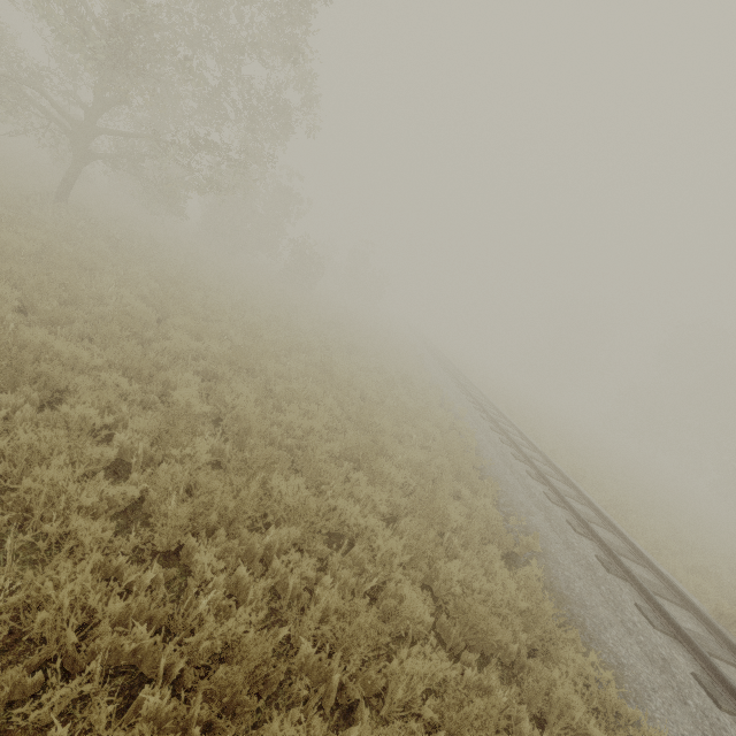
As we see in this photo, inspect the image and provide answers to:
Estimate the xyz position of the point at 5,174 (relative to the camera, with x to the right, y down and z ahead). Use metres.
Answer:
(-13.62, -7.27, 13.81)

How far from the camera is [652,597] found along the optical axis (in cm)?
689

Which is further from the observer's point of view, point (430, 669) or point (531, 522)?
point (531, 522)

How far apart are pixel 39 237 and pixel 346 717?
466 inches

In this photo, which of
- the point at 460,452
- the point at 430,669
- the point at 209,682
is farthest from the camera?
the point at 460,452

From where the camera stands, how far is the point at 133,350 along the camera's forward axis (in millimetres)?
7090

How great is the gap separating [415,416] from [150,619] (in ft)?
29.5

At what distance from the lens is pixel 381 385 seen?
44.7 ft

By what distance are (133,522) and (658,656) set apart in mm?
7729

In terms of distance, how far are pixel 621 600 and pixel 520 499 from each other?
289cm

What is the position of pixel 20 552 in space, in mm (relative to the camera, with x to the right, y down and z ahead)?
(-3078, 1633, 3256)

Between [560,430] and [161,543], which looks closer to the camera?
[161,543]

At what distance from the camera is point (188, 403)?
575 cm

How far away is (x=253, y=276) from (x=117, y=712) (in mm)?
22368

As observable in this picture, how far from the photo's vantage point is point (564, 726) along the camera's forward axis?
406 centimetres

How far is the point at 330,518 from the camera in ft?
17.9

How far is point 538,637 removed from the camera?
16.9 feet

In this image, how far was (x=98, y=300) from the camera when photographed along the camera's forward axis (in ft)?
27.9

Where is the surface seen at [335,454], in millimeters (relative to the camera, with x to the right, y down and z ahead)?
(-645, 1708, 7238)

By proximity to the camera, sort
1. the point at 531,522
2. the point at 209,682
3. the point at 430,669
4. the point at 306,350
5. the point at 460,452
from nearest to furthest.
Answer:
1. the point at 209,682
2. the point at 430,669
3. the point at 531,522
4. the point at 460,452
5. the point at 306,350

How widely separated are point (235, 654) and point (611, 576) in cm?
760

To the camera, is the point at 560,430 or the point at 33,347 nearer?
the point at 33,347
